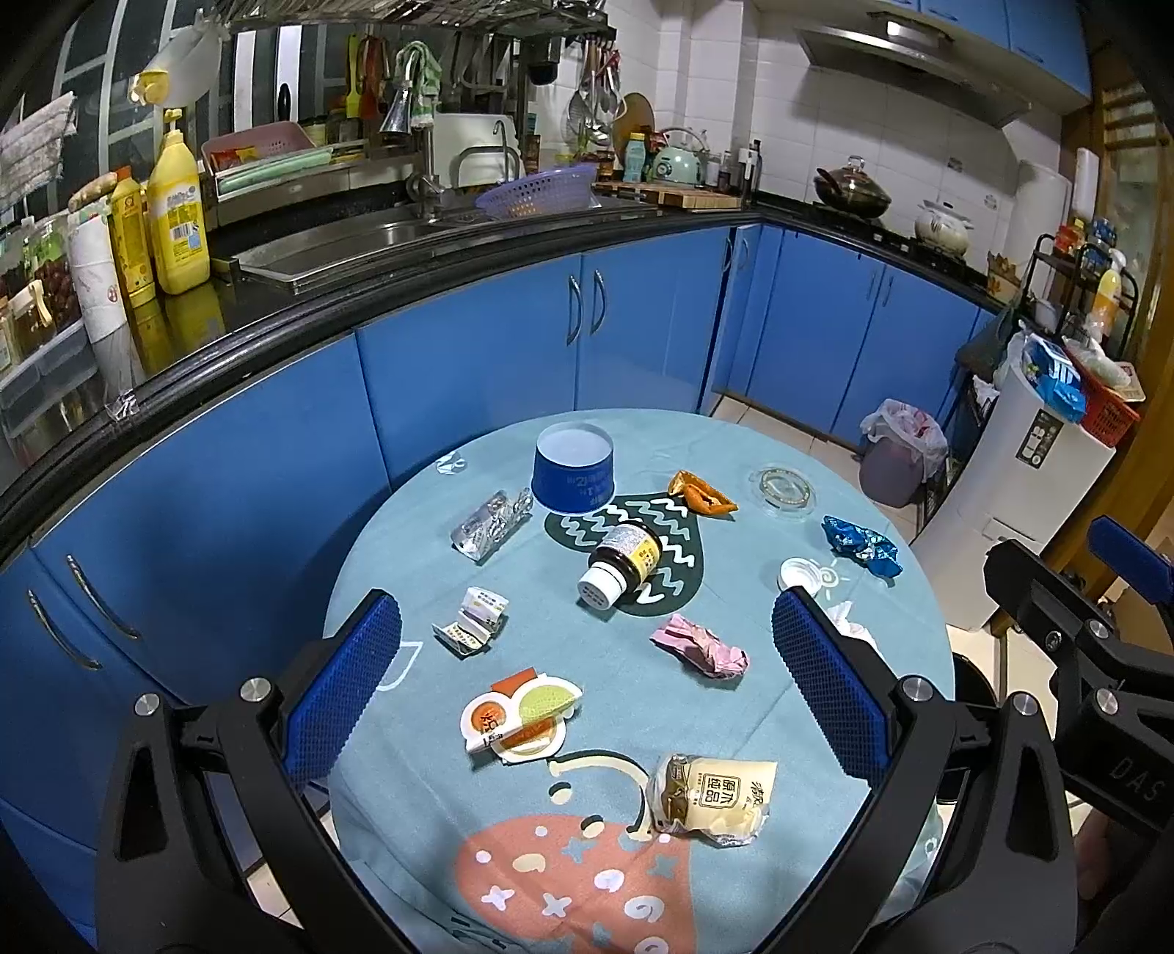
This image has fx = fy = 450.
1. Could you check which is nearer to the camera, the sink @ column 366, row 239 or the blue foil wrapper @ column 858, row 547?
blue foil wrapper
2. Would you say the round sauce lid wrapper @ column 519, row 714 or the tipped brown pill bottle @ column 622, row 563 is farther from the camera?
tipped brown pill bottle
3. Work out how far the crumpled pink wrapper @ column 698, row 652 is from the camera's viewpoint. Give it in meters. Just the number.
0.292
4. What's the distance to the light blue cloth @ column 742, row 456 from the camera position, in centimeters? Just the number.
50.1
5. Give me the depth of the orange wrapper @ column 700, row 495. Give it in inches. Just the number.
17.0
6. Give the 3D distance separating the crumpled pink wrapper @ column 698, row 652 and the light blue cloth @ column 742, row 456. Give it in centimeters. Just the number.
27.4
